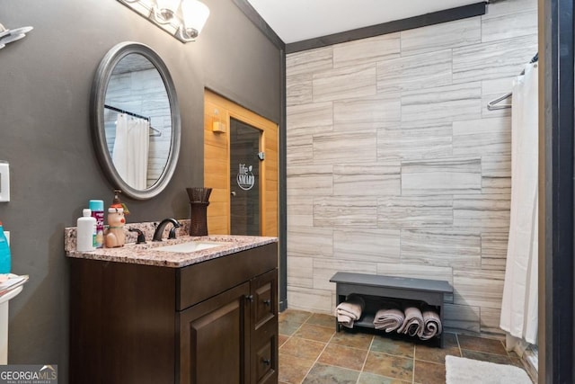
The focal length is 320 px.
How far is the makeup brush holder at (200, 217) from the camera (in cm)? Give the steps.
Edge pixels: (199, 202), (198, 236)
Actual size ~ 20.0 cm
Apparent size = sqrt((199 - 198)**2 + (236 - 202)**2) = 34 px
Distance from the camera = focal length * actual size / apparent size = 320 * 20.0 / 34 = 188.2 cm
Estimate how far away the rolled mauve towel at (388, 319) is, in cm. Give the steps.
Edge pixels: (373, 320), (404, 320)
Actual size ~ 24.1 cm
Apparent size = 404 - 373 = 31 px
Distance from the camera = focal length * actual size / apparent size = 320 * 24.1 / 31 = 248.8 cm
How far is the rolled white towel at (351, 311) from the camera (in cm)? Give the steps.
Edge pixels: (351, 294), (351, 328)
Actual size ~ 27.6 cm
Apparent size = 328 - 294 = 34 px
Distance from the camera = focal length * actual size / apparent size = 320 * 27.6 / 34 = 259.8 cm
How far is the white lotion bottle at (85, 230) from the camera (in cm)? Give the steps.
Edge pixels: (86, 208), (85, 251)
Actual size ~ 17.4 cm
Apparent size = sqrt((86 - 85)**2 + (251 - 208)**2) = 43 px
Distance from the camera = focal length * actual size / apparent size = 320 * 17.4 / 43 = 129.5 cm
